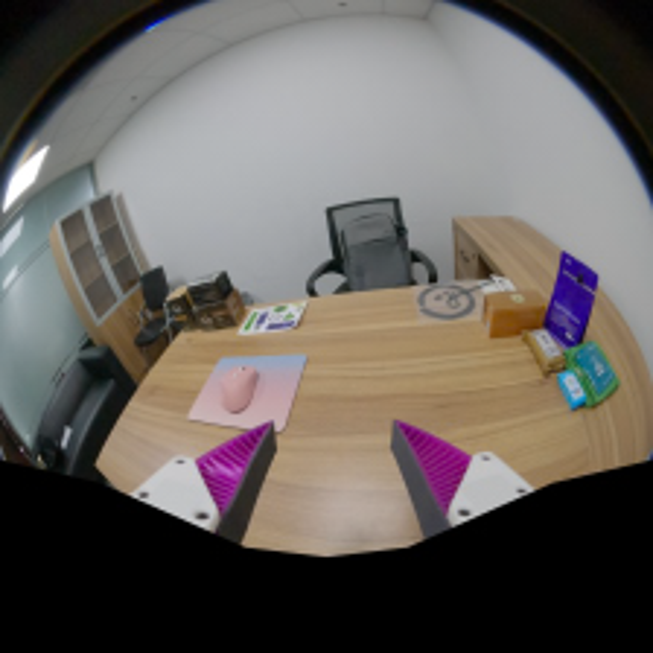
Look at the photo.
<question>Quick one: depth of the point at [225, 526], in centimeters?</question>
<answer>6.2</answer>
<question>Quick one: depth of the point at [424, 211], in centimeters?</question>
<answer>153.0</answer>
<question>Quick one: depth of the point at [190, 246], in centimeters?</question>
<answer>200.6</answer>
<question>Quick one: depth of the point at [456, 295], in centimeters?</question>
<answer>62.3</answer>
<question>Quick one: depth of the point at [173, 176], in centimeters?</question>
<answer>161.2</answer>
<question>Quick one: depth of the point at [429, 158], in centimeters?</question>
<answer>129.8</answer>
